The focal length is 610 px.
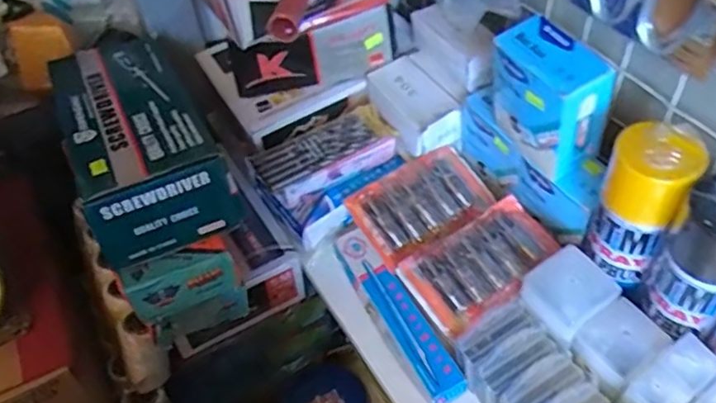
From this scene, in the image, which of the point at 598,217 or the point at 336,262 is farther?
the point at 336,262

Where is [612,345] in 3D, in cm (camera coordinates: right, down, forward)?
(20.5, 11.6, 48.4)

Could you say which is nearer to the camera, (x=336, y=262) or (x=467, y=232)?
(x=467, y=232)

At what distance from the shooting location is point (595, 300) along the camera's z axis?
50.0cm

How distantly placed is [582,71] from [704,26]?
0.117 metres

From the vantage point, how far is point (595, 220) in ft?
1.695

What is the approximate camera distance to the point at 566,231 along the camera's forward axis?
583mm

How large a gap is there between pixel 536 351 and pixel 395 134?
0.950 feet

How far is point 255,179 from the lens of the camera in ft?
2.349

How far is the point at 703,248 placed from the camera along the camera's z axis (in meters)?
0.430

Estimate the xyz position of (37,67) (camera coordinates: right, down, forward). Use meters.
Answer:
(-0.382, -0.160, 0.742)

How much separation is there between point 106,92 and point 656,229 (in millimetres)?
523

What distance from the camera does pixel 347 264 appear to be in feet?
2.136

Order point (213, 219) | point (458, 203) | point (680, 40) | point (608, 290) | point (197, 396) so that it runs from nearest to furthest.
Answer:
point (680, 40) < point (608, 290) < point (213, 219) < point (458, 203) < point (197, 396)

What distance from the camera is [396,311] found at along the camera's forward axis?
60.3cm

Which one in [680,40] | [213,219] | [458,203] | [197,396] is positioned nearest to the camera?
[680,40]

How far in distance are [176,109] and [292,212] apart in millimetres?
166

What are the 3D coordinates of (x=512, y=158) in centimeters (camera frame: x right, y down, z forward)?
(15.7, -4.4, 61.7)

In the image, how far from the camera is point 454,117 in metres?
0.666

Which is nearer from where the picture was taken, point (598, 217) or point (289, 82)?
point (598, 217)

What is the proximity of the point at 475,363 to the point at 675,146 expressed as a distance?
0.783 feet

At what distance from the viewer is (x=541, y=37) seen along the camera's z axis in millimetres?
525

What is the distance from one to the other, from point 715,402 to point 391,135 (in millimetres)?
400
